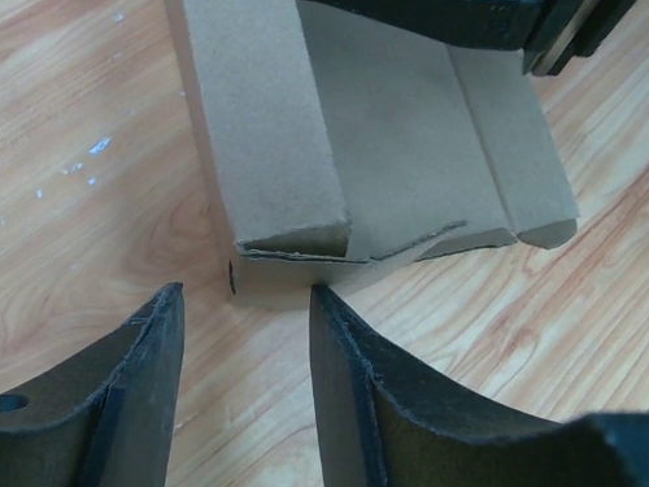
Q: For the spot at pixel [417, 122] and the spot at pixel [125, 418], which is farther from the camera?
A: the spot at pixel [417, 122]
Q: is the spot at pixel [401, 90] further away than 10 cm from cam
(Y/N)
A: Y
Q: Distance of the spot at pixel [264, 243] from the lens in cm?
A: about 11.4 cm
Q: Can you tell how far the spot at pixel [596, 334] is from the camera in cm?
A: about 23.4 cm
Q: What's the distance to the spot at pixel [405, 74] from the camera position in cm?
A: about 23.0 cm
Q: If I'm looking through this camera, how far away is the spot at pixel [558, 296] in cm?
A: about 23.3 cm
